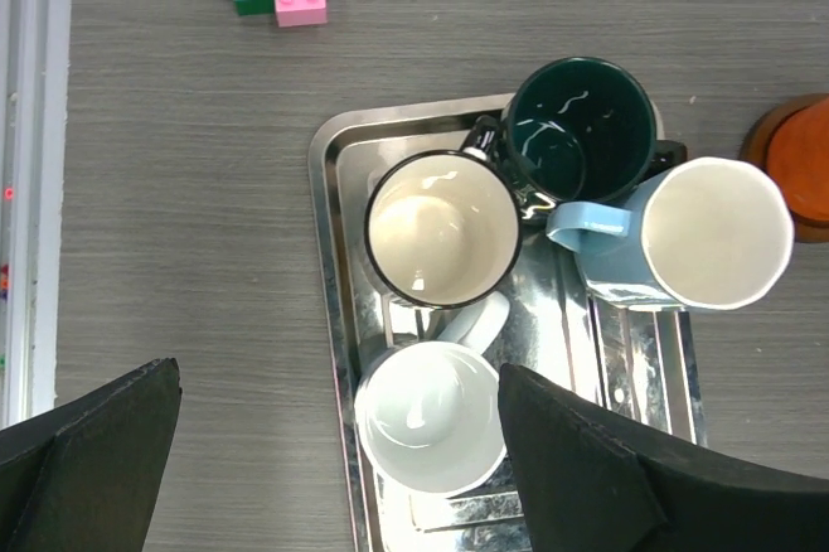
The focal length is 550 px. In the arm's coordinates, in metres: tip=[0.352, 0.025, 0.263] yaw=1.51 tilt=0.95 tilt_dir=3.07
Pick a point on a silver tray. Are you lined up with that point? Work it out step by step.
Silver tray: at (441, 547)
Going straight down, the gripper lands at: (337, 358)
Gap right in the picture ≈ 0.075 m
Gap up in the picture ≈ -0.137 m
Picture right, in the arm's axes = (cos(yaw), sin(yaw)) = (cos(1.51), sin(1.51)) = (0.061, 0.998)
Picture up, in the arm's axes = (-sin(yaw), cos(yaw)) = (-0.998, 0.061)
Move = gap right · picture right + gap up · picture up = 0.075 · (0.061, 0.998) + (-0.137) · (-0.998, 0.061) = (0.141, 0.066) m
New position = tip + move = (0.352, 0.025) + (0.141, 0.066) = (0.493, 0.091) m
Distance to move = √(0.141² + 0.066²) = 0.156 m
Lined up (within 0.02 m)? 0.156 ≥ 0.02, so no
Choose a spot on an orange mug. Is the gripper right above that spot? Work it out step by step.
Orange mug: at (823, 158)
Going straight down, the gripper lands at: (337, 358)
Gap right in the picture ≈ 0.312 m
Gap up in the picture ≈ 0.128 m
Picture right, in the arm's axes = (cos(yaw), sin(yaw)) = (cos(1.51), sin(1.51)) = (0.061, 0.998)
Picture up, in the arm's axes = (-sin(yaw), cos(yaw)) = (-0.998, 0.061)
Move = gap right · picture right + gap up · picture up = 0.312 · (0.061, 0.998) + 0.128 · (-0.998, 0.061) = (-0.109, 0.319) m
New position = tip + move = (0.352, 0.025) + (-0.109, 0.319) = (0.243, 0.344) m
Distance to move = √((-0.109)² + 0.319²) = 0.337 m
Lined up (within 0.02 m)? 0.337 ≥ 0.02, so no
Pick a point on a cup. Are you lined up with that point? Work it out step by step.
Cup: at (686, 251)
Going straight down, the gripper lands at: (337, 358)
Gap right in the picture ≈ 0.207 m
Gap up in the picture ≈ 0.064 m
Picture right, in the arm's axes = (cos(yaw), sin(yaw)) = (cos(1.51), sin(1.51)) = (0.061, 0.998)
Picture up, in the arm's axes = (-sin(yaw), cos(yaw)) = (-0.998, 0.061)
Move = gap right · picture right + gap up · picture up = 0.207 · (0.061, 0.998) + 0.064 · (-0.998, 0.061) = (-0.051, 0.210) m
New position = tip + move = (0.352, 0.025) + (-0.051, 0.210) = (0.301, 0.235) m
Distance to move = √((-0.051)² + 0.210²) = 0.216 m
Lined up (within 0.02 m)? 0.216 ≥ 0.02, so no
